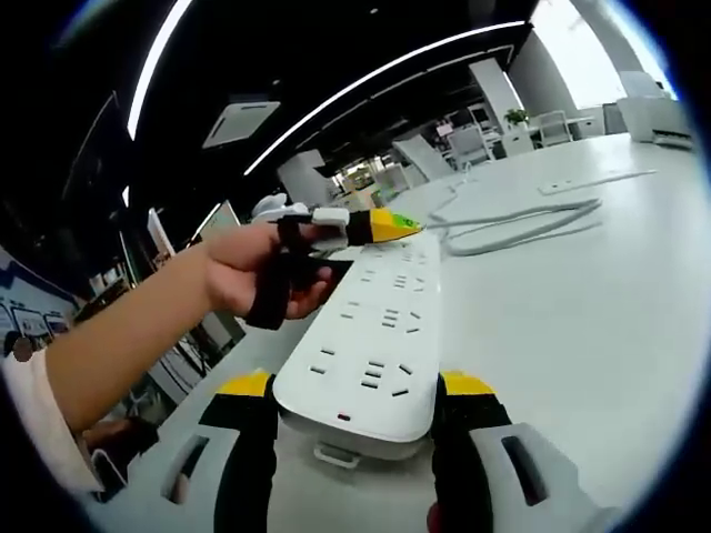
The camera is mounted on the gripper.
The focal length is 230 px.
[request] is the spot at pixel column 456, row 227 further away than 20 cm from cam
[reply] yes
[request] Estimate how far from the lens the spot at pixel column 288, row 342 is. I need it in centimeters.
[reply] Roughly 25.4 cm.
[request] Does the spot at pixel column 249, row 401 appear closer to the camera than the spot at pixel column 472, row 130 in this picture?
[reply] yes
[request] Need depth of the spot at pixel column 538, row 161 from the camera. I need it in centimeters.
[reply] 45.3 cm, roughly.
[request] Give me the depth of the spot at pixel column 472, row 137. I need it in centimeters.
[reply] The spot at pixel column 472, row 137 sits about 221.3 cm away.
